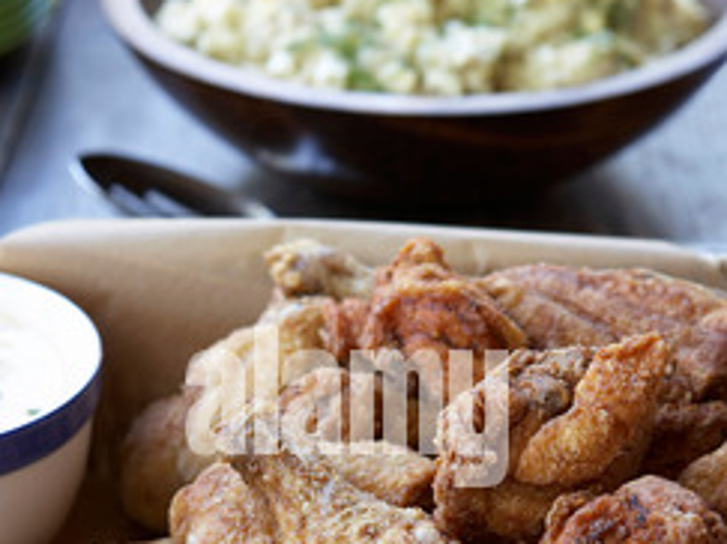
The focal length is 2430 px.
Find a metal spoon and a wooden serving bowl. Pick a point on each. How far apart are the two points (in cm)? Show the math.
Metal spoon: at (160, 189), depth: about 110.6 cm
Wooden serving bowl: at (420, 121), depth: about 108.6 cm
Gap across the image: about 12.1 cm
Depth gap = 110.6 - 108.6 = 2.0 cm
Total distance = sqrt(gap across the image^2 + depth gap^2) = sqrt(12.1^2 + 2.0^2) = 12.3 cm
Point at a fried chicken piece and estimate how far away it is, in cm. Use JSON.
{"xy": [629, 312], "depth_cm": 92.4}
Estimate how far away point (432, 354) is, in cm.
89.0
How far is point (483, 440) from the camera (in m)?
0.846
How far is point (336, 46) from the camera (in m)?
1.165
